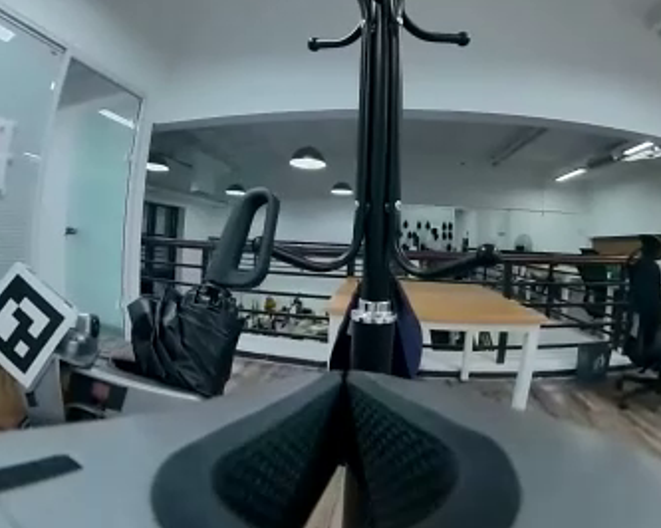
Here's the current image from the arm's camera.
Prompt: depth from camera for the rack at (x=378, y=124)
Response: 304 millimeters, roughly.

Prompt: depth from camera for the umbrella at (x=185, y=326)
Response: 244 millimeters, roughly.

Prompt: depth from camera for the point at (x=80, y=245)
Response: 2344 millimeters, roughly.

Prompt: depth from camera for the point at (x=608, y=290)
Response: 2621 millimeters, roughly.

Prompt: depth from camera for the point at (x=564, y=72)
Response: 1860 millimeters, roughly.

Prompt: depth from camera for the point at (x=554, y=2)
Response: 1678 millimeters, roughly.

